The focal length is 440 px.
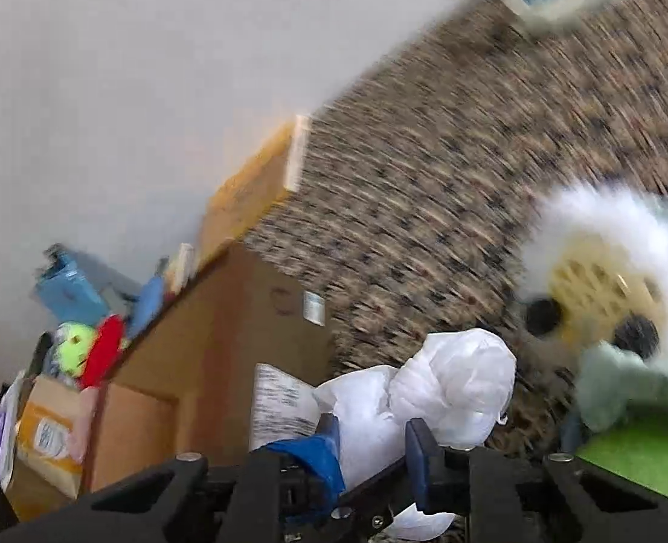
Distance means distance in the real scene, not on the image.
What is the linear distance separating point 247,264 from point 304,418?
12.6 centimetres

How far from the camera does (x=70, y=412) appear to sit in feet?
2.89

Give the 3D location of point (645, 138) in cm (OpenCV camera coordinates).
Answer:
(20.1, -9.5, 23.7)

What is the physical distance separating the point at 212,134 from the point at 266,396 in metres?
0.57

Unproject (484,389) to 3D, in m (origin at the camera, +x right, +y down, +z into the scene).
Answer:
(0.055, 0.043, 0.155)

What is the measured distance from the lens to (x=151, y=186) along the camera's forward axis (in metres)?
0.84

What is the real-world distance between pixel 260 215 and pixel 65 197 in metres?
0.54

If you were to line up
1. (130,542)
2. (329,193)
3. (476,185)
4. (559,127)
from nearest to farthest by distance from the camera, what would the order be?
1. (130,542)
2. (559,127)
3. (476,185)
4. (329,193)

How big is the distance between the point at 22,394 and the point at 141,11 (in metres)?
1.11

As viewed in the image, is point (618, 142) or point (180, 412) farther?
point (180, 412)

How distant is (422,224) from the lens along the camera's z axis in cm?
36.9

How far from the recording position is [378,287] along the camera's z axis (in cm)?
37.2

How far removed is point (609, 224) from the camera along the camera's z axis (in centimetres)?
15.1

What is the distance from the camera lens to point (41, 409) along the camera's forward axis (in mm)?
852

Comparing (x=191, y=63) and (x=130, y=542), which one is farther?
(x=191, y=63)

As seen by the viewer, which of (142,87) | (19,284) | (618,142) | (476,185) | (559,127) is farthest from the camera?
(19,284)

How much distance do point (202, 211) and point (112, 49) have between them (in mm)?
383

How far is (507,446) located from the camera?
8.69 inches

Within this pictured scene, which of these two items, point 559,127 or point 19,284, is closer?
point 559,127

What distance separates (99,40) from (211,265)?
1.648 ft

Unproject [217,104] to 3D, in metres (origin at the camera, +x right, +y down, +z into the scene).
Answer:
(-0.196, -0.277, 0.694)

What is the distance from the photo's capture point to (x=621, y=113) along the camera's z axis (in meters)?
0.26

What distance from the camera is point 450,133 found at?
1.318ft
